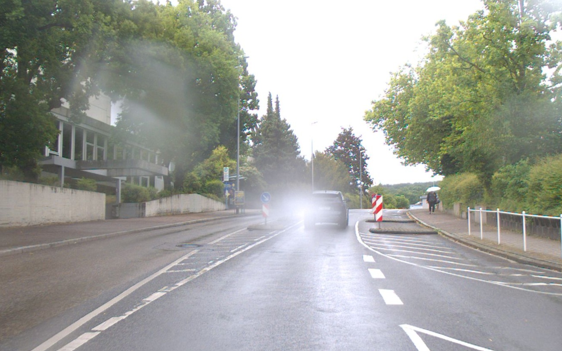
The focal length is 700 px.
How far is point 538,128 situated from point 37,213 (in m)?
19.8

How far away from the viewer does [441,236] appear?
85.3 ft

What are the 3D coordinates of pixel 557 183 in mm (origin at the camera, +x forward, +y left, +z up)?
(21347, -8404, -248)

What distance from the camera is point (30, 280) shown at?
1144 cm

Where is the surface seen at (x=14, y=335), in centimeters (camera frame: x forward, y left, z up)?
(717, 277, -159)

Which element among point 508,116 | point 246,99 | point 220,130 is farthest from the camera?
point 246,99

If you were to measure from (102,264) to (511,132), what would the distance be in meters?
18.2

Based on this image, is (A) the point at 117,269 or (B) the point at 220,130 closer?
(A) the point at 117,269

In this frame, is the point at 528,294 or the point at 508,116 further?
the point at 508,116

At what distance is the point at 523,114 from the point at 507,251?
11.4 metres

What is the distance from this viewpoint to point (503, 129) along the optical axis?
28111 mm

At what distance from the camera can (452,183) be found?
158ft

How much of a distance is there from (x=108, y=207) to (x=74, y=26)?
18.9 m

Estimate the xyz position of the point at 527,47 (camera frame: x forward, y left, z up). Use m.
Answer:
(28.90, -10.12, 5.00)

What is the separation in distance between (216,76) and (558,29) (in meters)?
25.3

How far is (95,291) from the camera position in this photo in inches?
411

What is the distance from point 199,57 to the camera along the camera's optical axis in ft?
146

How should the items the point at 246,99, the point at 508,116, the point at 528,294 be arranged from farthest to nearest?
the point at 246,99 → the point at 508,116 → the point at 528,294

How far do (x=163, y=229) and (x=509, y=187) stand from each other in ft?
44.4

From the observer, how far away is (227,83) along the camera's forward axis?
4390 centimetres

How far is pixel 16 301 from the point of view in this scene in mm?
9260

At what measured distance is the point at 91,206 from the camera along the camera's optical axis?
101ft

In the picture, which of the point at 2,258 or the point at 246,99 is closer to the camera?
the point at 2,258
